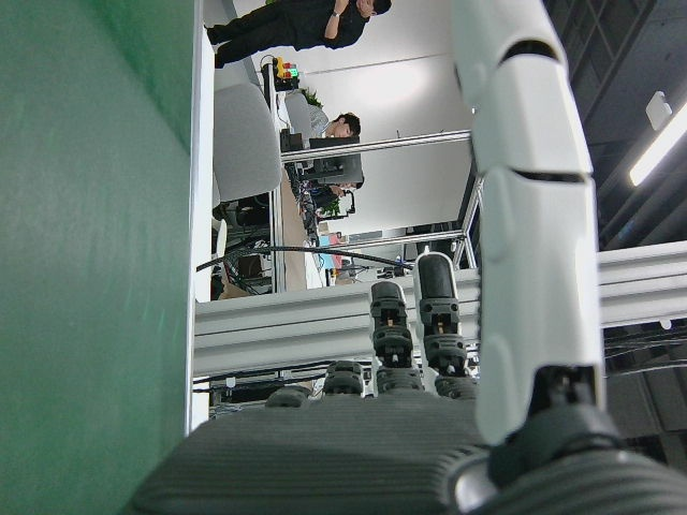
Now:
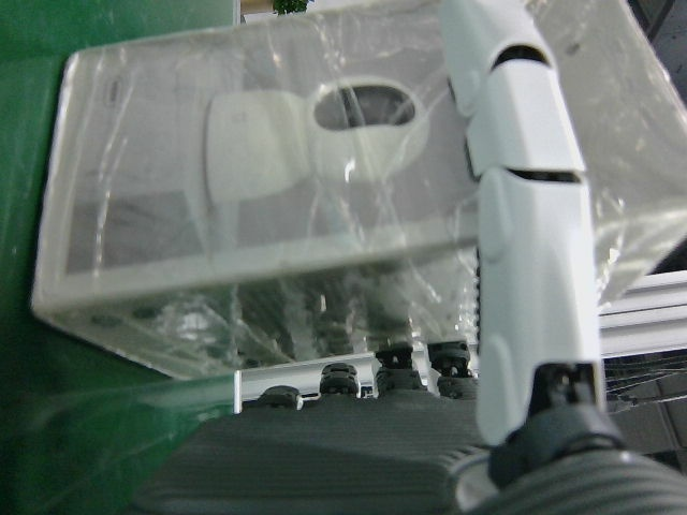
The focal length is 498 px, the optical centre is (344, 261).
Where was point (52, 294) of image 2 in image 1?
out of view
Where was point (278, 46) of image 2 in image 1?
out of view
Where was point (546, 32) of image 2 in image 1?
out of view
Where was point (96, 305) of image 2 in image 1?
out of view
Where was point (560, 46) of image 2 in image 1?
out of view
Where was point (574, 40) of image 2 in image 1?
out of view
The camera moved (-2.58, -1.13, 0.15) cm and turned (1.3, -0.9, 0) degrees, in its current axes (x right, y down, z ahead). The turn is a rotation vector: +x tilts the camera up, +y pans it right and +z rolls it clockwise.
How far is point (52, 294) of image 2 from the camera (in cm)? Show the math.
Same point in image 1: out of view, so can't triangulate
Depth ≈ 10.7 cm
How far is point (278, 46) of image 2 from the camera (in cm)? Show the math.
Same point in image 1: out of view, so can't triangulate
Depth ≈ 12.9 cm
